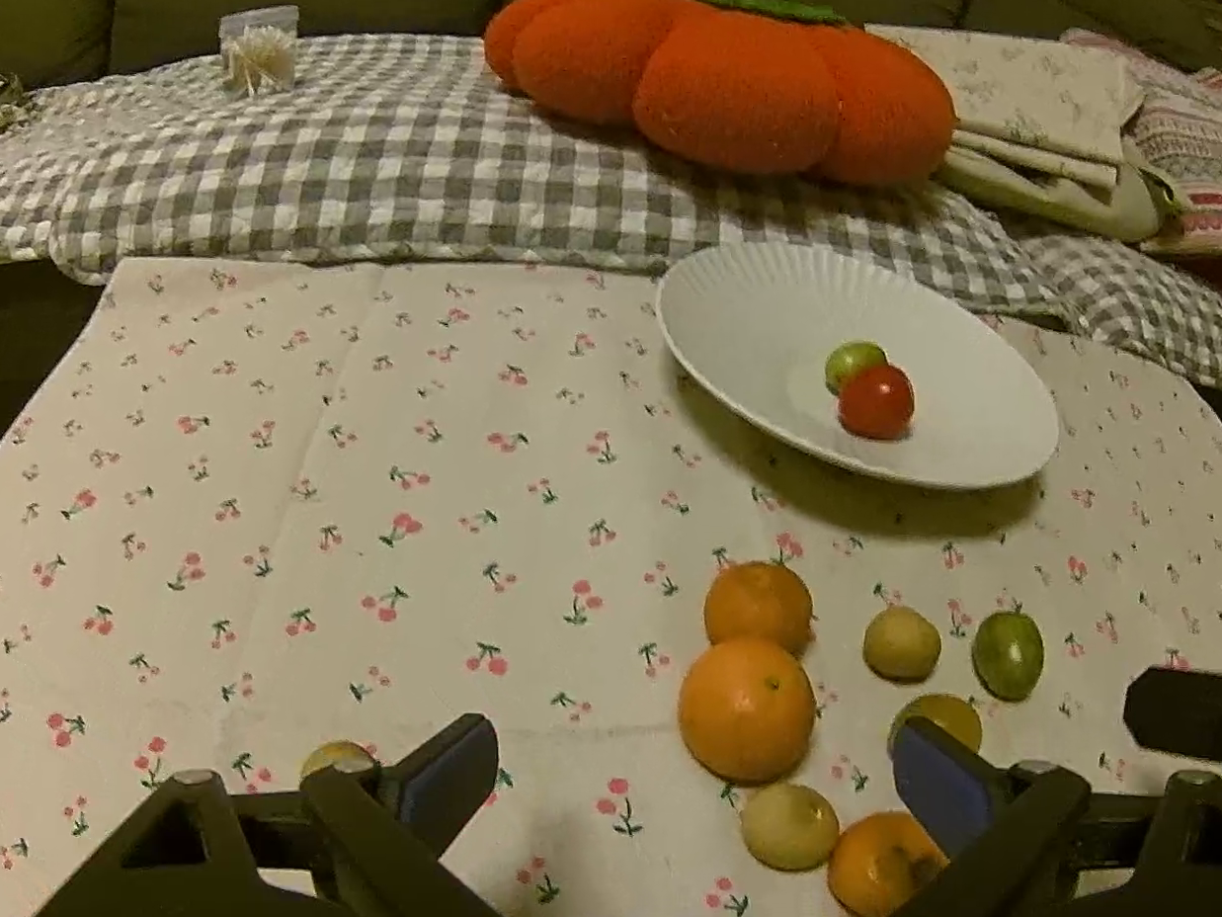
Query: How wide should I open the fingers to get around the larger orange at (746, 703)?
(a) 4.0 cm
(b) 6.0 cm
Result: a
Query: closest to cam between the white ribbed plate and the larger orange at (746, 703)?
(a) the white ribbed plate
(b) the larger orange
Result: b
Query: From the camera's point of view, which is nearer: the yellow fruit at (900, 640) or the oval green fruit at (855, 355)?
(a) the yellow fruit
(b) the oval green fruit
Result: a
